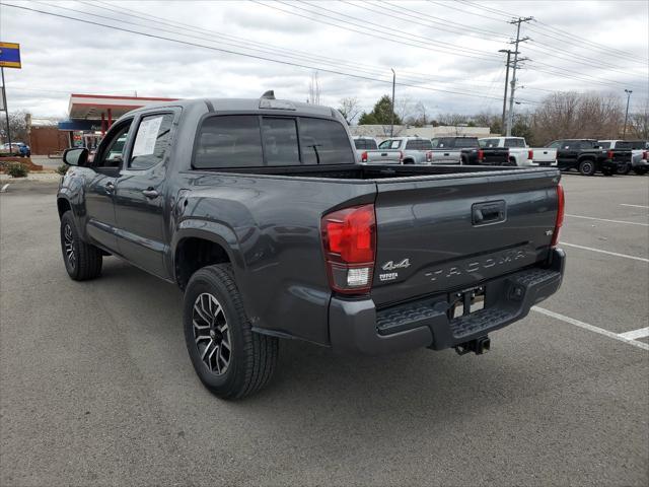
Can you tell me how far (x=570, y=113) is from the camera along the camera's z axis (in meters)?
70.2

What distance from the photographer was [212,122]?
12.9 feet

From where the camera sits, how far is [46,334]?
14.5ft

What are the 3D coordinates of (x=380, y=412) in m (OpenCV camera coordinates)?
(0.35, 1.05, 3.20)

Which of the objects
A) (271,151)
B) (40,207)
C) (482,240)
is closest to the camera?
(482,240)

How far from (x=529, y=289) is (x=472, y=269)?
0.48 metres

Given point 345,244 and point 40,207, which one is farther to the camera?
point 40,207

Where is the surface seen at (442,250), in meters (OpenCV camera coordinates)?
(0.63, 0.04, 2.76)

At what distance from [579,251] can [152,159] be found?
6832 mm

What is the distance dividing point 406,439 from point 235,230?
5.03 ft

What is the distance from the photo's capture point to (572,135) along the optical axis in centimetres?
6956

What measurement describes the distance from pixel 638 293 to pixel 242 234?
16.4 ft

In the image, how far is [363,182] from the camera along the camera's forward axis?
242cm

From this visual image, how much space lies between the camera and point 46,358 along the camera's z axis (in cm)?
392

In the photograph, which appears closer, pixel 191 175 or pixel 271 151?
pixel 191 175

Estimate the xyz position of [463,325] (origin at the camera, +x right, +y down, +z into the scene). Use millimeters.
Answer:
(798, 467, 2936)

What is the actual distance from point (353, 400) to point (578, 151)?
2822 centimetres

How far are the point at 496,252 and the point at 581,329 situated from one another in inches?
84.5

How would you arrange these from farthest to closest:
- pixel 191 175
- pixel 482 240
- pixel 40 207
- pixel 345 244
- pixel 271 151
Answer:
1. pixel 40 207
2. pixel 271 151
3. pixel 191 175
4. pixel 482 240
5. pixel 345 244

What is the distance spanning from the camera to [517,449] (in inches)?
110

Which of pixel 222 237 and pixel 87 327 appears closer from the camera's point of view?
pixel 222 237

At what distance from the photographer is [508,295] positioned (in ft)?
10.5

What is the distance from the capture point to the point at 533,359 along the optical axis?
3986 millimetres
